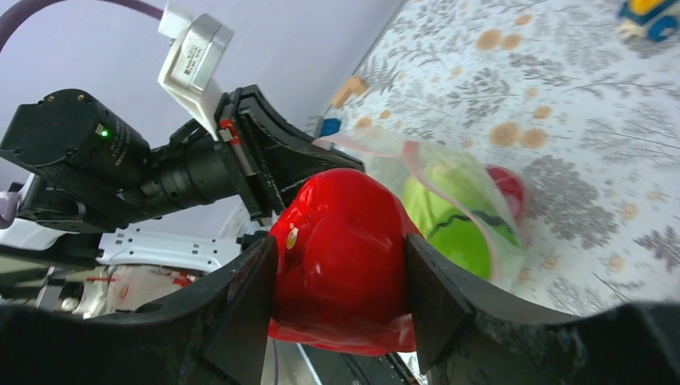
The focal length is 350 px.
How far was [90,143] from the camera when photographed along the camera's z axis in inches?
8.28

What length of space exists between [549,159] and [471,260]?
0.840ft

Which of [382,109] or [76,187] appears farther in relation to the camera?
[382,109]

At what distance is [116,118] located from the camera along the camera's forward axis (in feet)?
0.763

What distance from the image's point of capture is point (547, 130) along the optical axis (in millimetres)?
456

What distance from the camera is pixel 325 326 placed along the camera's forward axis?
12.3cm

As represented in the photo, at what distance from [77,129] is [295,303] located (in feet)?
0.611

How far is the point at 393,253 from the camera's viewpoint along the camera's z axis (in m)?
0.127

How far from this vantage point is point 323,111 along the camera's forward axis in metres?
0.799

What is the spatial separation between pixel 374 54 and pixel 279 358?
64.1 cm

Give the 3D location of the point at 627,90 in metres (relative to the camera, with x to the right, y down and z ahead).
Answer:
(0.340, -0.127, 0.411)

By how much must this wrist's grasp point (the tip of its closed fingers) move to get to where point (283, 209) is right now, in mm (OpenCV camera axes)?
(-50, -7, 148)

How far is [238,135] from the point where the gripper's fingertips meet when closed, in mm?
135

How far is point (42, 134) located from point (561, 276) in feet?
1.605

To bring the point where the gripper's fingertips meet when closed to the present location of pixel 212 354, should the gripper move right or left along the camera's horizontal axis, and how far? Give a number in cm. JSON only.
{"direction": "left", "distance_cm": 2.7}

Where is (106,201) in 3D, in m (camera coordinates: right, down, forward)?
(-0.175, 0.004, 0.254)

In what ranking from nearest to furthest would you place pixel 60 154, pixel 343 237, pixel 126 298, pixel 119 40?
pixel 343 237
pixel 60 154
pixel 119 40
pixel 126 298

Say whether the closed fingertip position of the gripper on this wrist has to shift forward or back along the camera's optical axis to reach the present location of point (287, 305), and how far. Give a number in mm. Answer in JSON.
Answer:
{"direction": "back", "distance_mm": 25}

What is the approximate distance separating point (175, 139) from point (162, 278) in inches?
25.57

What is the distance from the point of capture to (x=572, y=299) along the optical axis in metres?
0.381

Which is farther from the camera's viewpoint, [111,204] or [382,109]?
[382,109]

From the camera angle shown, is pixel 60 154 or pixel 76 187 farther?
pixel 76 187

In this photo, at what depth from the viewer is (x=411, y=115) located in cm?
61.9

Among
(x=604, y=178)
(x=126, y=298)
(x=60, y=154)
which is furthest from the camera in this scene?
(x=126, y=298)

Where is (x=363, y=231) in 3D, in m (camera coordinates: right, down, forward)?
(0.007, 0.013, 0.126)

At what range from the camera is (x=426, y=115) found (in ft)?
1.958

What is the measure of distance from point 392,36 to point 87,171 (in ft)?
2.143
